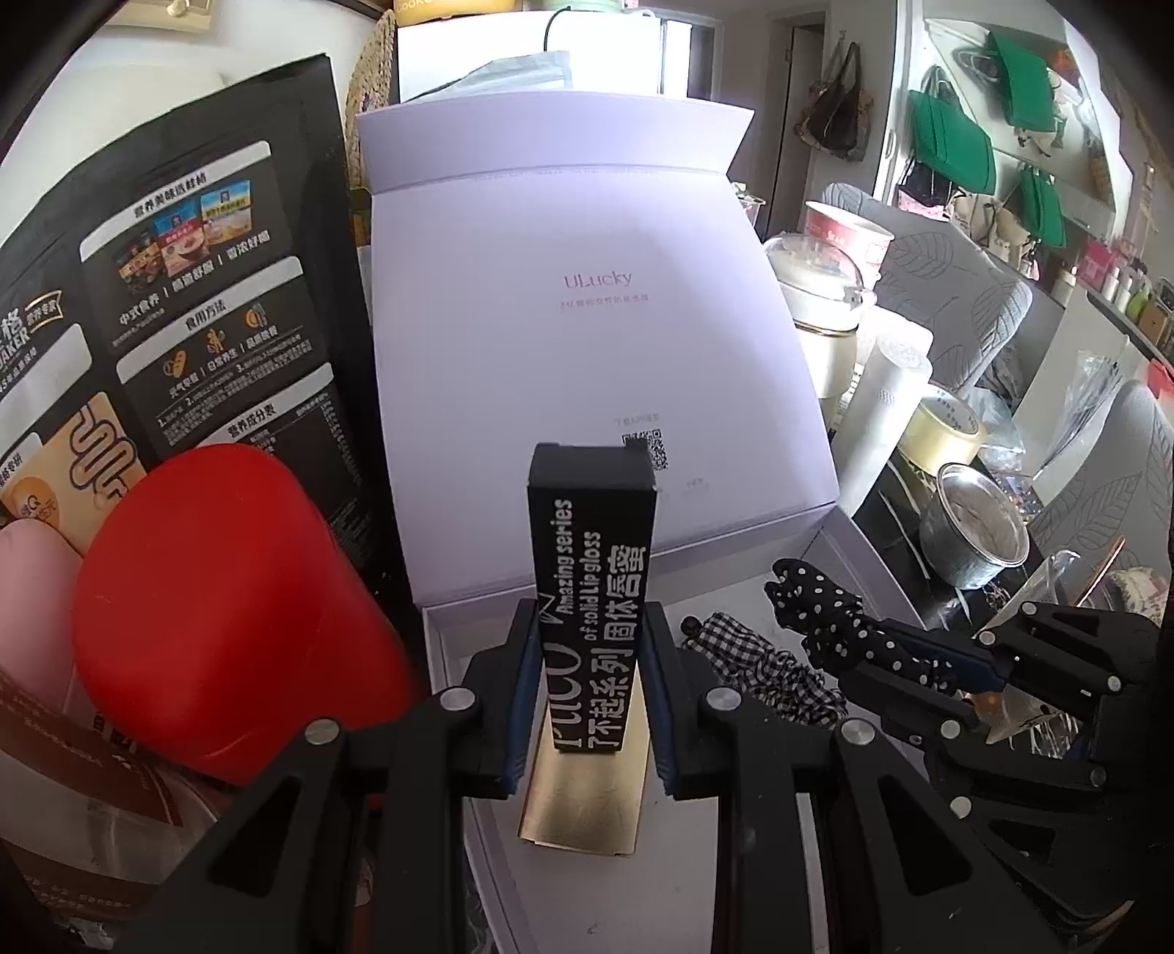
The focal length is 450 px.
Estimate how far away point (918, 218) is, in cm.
45.7
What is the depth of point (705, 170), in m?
0.229
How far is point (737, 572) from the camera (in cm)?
23.9
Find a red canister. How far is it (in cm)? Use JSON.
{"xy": [226, 624], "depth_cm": 7.6}
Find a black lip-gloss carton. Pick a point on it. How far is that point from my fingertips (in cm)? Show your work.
Where the fingertips would meet: pixel (583, 614), depth ≈ 13.1 cm
Black lip-gloss carton: pixel (593, 498), depth ≈ 8.7 cm
Forward = object depth - fingertip depth = 8.7 - 13.1 = -4.4 cm
Right of the fingertips ≈ 0.2 cm
Down from the fingertips ≈ -3.4 cm
Straight-line distance = sqrt(forward^2 + right^2 + down^2) = sqrt((-4.4)^2 + 0.2^2 + (-3.4)^2) = 5.6 cm
